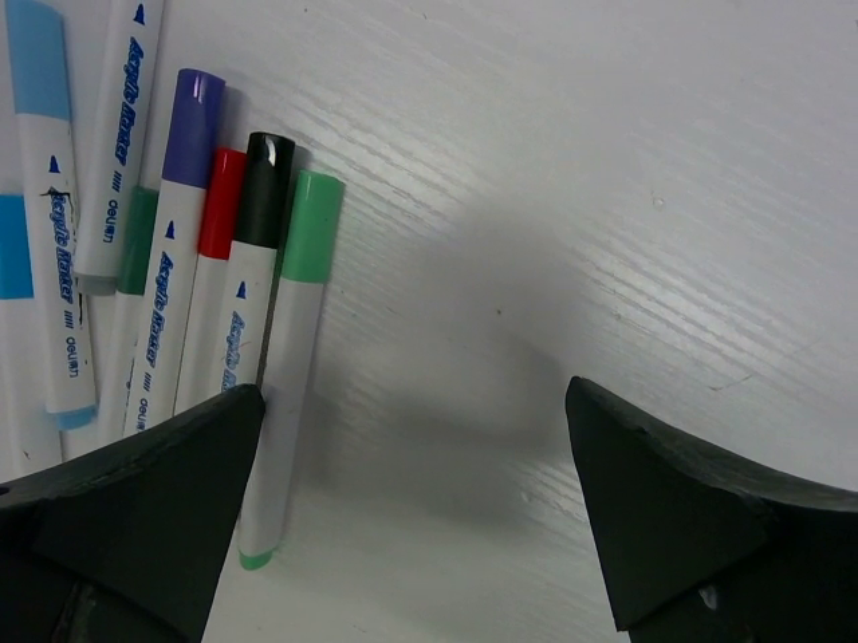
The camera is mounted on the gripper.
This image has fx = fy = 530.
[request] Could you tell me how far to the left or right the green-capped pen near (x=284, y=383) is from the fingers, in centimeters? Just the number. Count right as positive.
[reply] -3.8
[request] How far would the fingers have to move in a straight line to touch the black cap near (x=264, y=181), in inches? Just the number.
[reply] 2.8
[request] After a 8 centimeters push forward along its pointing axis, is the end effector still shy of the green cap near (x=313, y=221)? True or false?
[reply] false
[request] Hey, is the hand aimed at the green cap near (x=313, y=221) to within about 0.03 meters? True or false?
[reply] false
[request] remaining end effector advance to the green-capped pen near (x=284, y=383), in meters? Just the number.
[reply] 0.006
